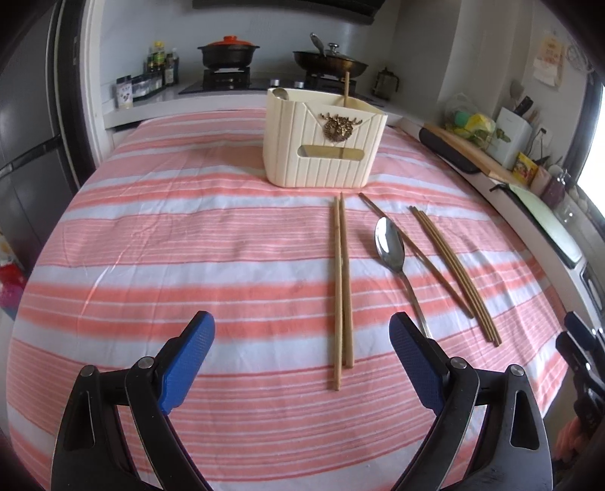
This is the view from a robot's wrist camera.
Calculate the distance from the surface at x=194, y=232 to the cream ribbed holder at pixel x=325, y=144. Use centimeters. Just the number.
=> 19.6
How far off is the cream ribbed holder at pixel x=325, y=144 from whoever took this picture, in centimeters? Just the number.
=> 28.2
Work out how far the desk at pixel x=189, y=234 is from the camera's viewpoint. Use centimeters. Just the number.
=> 23.3
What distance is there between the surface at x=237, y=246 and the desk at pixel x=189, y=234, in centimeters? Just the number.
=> 5.6
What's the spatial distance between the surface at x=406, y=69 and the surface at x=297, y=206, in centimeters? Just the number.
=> 116.7
